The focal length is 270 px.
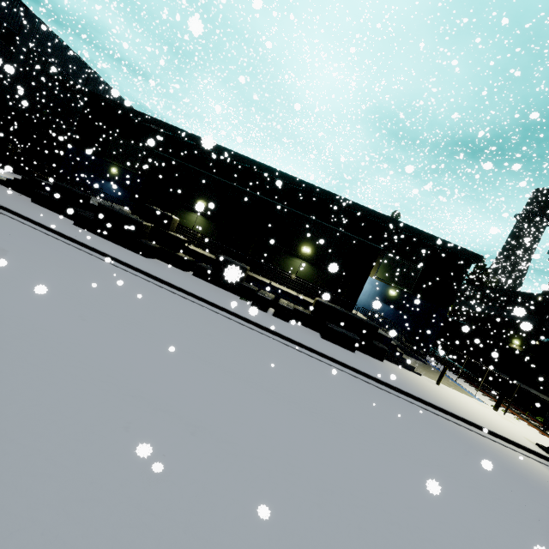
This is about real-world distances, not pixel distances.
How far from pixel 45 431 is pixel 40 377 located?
4.00ft

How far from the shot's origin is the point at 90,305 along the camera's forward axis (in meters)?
7.87

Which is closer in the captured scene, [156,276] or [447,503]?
[447,503]

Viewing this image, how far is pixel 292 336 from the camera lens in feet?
42.5

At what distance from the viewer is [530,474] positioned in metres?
9.74

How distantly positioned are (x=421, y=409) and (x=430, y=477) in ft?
17.7

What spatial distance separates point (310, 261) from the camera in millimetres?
18938

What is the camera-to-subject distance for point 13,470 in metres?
3.15

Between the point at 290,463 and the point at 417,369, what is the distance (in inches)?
682

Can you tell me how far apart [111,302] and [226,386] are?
189 inches

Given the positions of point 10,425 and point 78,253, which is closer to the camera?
point 10,425

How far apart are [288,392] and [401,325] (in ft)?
72.6

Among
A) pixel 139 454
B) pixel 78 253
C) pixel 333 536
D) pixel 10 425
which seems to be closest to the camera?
pixel 139 454

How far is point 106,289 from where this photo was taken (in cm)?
955

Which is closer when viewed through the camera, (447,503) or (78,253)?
(447,503)

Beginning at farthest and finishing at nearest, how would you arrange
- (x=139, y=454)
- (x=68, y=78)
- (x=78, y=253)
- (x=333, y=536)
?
(x=68, y=78) > (x=78, y=253) > (x=333, y=536) > (x=139, y=454)

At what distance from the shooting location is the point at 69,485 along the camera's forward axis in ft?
10.6

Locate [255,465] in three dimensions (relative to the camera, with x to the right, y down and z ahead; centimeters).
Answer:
(-33, 330, 475)

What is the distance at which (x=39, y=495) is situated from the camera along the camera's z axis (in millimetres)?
3020

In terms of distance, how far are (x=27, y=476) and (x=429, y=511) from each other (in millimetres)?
6851

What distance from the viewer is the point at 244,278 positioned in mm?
16797

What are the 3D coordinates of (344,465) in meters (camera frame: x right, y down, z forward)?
(1.48, 4.03, 5.80)

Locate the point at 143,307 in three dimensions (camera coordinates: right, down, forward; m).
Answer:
(-4.48, 1.13, 9.39)
